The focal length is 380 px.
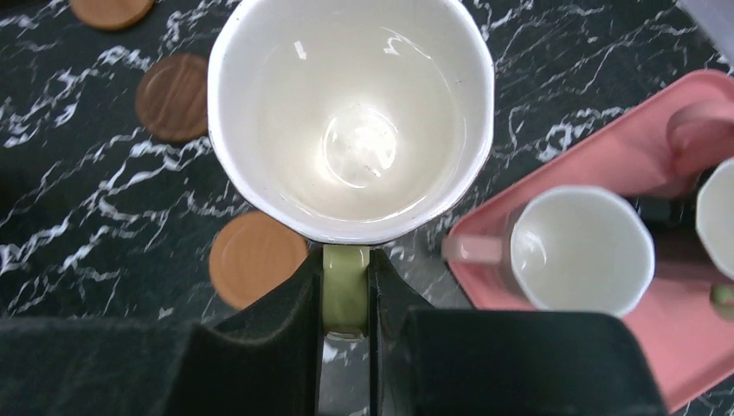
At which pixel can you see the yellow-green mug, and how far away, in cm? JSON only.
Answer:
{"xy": [350, 113], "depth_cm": 12.0}

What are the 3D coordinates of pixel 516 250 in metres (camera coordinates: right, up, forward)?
(0.092, -0.024, 0.232)

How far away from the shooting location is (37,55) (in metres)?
0.383

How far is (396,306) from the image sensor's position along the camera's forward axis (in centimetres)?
8.6

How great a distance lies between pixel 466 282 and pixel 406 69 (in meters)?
0.245

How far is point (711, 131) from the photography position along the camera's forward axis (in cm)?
26.8

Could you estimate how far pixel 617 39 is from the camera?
0.357 metres

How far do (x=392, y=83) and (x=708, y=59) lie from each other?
405mm

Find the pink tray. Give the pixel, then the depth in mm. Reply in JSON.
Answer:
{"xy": [597, 139], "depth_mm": 339}

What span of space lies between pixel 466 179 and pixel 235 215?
28.6 centimetres

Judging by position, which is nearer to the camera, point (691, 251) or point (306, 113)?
point (306, 113)

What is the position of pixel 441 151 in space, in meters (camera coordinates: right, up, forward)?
(0.022, 0.018, 0.113)

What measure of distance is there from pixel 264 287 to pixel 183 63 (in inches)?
9.17

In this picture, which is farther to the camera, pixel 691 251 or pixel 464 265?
pixel 464 265

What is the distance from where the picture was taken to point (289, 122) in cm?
11.8

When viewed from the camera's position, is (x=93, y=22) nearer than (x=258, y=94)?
No

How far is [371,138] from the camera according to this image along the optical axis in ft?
0.390

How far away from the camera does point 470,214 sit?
0.325 m

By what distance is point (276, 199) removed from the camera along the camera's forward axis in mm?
110
